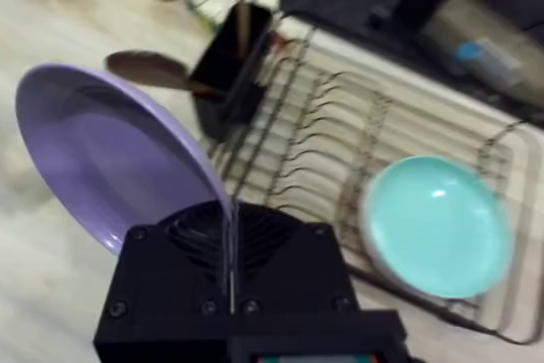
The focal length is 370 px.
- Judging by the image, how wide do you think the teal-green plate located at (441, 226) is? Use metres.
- 0.185 m
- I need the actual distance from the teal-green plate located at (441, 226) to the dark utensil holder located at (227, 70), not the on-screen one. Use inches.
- 13.3 in
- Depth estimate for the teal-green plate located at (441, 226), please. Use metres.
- 0.466 m
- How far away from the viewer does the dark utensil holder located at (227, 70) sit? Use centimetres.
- 47.5 cm
